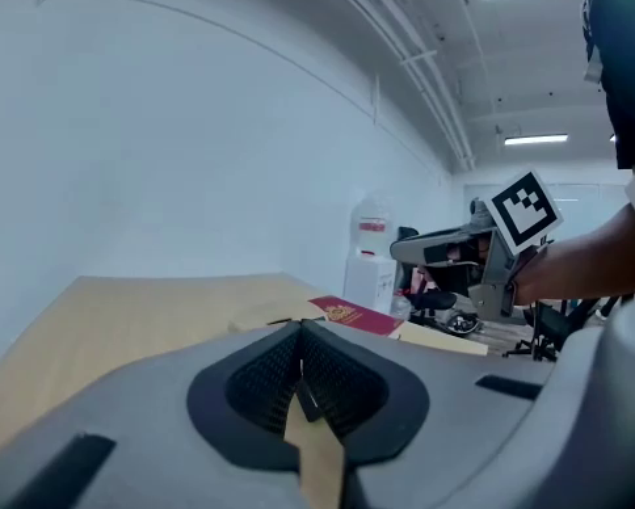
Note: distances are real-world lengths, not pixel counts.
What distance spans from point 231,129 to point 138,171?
474 mm

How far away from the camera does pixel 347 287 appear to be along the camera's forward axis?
60.32 inches

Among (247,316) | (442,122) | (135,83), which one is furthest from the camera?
(442,122)

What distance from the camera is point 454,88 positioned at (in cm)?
177.2

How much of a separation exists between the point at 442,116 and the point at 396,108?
2.354 feet

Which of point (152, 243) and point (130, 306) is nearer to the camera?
point (130, 306)

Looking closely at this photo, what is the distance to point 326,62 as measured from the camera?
109.3cm

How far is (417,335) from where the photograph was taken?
0.545 m

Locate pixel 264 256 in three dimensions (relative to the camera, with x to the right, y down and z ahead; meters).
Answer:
(-0.283, 0.015, 1.038)

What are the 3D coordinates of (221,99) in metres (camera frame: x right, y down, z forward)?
(-0.456, -0.743, 0.703)

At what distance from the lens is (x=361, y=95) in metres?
1.413

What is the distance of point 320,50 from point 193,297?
1.822 meters

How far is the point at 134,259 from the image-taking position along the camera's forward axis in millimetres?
613

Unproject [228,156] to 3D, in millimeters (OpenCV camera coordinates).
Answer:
(-418, -459, 804)

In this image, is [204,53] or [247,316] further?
[204,53]

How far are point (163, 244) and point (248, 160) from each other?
0.568 m

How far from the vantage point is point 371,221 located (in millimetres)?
1411

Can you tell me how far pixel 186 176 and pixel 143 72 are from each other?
534 millimetres

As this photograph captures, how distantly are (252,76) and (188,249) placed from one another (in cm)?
98.0

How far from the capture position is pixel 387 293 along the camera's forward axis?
1.532 m

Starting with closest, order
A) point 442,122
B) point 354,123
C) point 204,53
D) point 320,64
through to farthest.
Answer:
1. point 204,53
2. point 320,64
3. point 354,123
4. point 442,122

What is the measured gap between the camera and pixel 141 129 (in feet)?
1.682

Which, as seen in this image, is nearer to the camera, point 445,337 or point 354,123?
point 445,337
